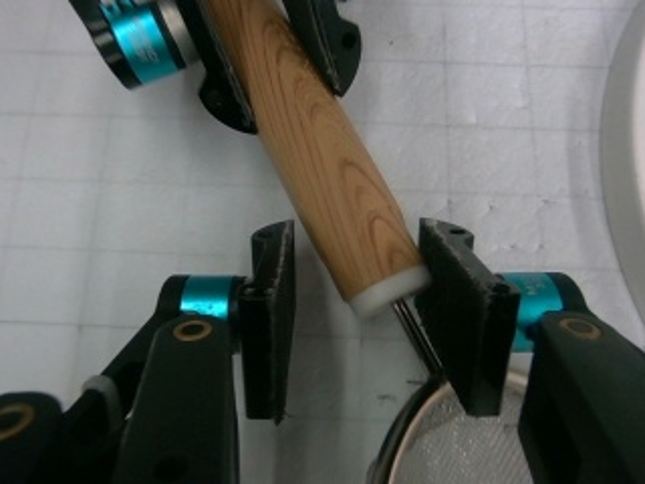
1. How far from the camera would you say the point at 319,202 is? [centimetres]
Approx. 9.2 centimetres.
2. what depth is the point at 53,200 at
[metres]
Approx. 0.118 metres.
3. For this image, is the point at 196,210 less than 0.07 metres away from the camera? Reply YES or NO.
NO.
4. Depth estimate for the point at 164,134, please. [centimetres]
Approx. 12.2 centimetres.
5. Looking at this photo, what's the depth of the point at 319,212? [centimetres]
Approx. 9.2 centimetres.
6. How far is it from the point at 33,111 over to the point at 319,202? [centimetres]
Approx. 9.4 centimetres.
